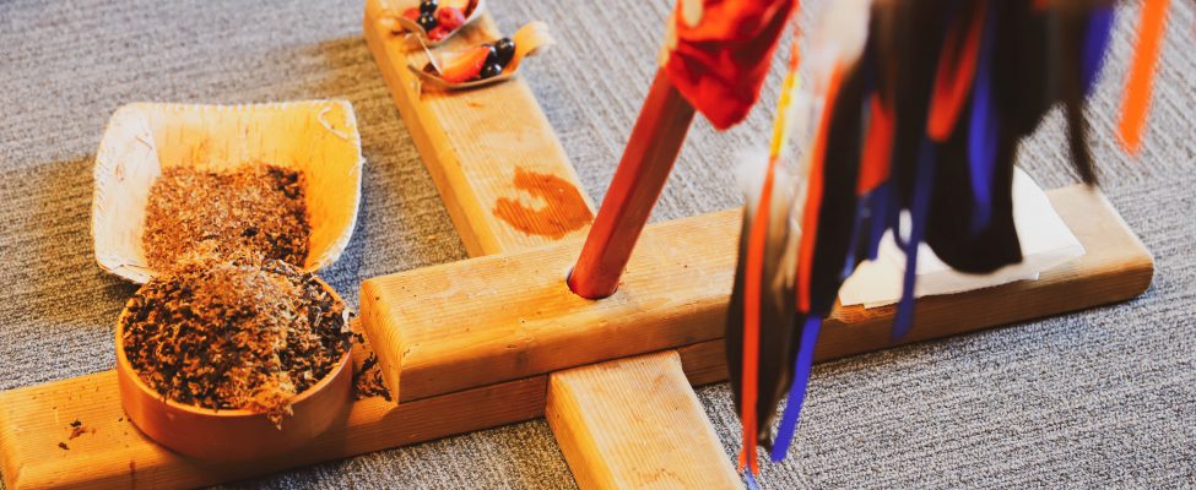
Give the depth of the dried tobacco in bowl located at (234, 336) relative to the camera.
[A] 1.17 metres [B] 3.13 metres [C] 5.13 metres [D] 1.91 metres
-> [A] 1.17 metres
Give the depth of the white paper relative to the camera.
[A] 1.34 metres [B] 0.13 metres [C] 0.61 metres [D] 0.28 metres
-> [A] 1.34 metres
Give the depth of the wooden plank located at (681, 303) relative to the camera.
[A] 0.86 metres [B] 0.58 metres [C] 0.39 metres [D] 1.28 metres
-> [D] 1.28 metres
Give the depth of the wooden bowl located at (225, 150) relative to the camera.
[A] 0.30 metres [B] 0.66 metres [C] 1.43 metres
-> [C] 1.43 metres
